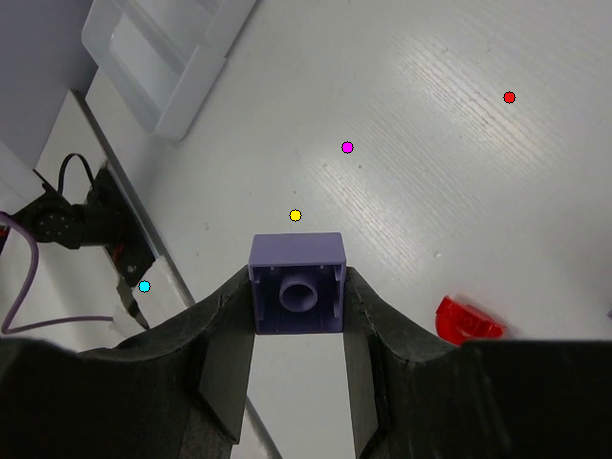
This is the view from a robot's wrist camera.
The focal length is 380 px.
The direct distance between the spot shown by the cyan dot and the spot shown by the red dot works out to 50cm.
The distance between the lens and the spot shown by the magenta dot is 36cm.
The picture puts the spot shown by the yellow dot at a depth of 40cm.
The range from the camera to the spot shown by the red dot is 28cm.
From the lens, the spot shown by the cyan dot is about 54cm away.
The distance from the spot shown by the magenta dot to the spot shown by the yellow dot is 9cm.
